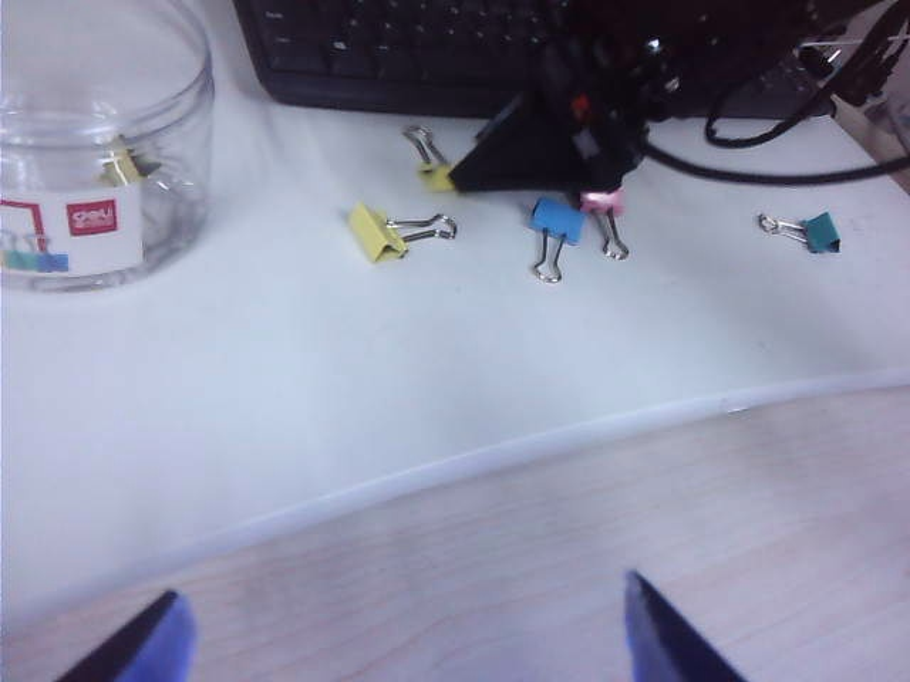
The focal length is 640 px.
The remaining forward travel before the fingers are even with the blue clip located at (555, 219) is 0.246 m.
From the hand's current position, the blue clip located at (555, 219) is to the right.
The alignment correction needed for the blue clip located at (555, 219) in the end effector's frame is 0.051 m right and 0.022 m down.
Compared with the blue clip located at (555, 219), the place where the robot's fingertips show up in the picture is lower.
